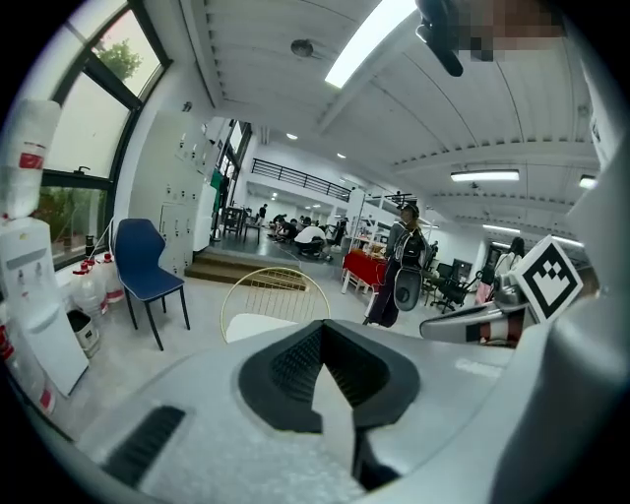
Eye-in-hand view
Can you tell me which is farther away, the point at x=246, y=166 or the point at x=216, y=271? the point at x=246, y=166
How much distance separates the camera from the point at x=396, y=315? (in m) 1.70 m
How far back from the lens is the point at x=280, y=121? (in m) 2.09 m
